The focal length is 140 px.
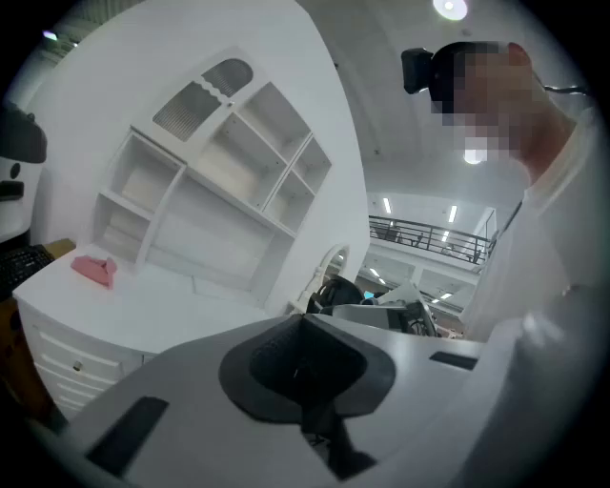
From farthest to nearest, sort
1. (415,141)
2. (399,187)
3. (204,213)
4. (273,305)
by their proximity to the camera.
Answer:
(399,187) > (415,141) > (273,305) > (204,213)

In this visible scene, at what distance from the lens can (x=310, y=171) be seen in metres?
1.09

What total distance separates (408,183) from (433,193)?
27.76 inches

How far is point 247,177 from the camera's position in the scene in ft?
2.77

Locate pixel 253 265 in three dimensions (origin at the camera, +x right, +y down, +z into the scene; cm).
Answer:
(-37.2, 16.3, 105.2)

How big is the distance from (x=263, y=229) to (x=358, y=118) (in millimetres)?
3224

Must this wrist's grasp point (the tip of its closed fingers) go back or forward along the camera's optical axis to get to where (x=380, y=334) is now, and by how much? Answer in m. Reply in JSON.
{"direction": "back", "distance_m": 0.040}

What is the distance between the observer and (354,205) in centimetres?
175.6

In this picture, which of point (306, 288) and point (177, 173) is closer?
point (177, 173)

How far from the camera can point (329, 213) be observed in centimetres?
146.5

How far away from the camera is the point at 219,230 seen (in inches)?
32.66

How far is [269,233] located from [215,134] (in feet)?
2.39

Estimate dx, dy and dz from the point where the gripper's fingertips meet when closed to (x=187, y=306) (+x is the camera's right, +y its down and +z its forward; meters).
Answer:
(-0.540, 0.236, 0.422)

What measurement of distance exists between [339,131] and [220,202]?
135.3 centimetres

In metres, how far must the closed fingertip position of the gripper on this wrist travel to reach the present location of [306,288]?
1.53

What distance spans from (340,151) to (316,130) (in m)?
0.39

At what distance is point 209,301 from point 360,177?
2015 mm

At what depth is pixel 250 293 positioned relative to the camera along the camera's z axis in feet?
3.50

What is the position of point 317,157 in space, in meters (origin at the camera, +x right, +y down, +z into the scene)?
(0.117, -0.649, 0.983)

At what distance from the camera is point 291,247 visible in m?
0.99

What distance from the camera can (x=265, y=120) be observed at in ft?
2.55

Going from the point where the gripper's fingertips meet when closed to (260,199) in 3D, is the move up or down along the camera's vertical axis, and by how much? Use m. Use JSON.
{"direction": "up", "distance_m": 0.306}

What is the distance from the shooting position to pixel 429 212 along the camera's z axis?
292.4 centimetres

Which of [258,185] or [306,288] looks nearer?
[258,185]

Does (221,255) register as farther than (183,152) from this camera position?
Yes

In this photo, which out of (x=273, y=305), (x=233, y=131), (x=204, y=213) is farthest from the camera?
(x=273, y=305)

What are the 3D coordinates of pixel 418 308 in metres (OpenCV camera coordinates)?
(0.147, 0.081, 0.143)
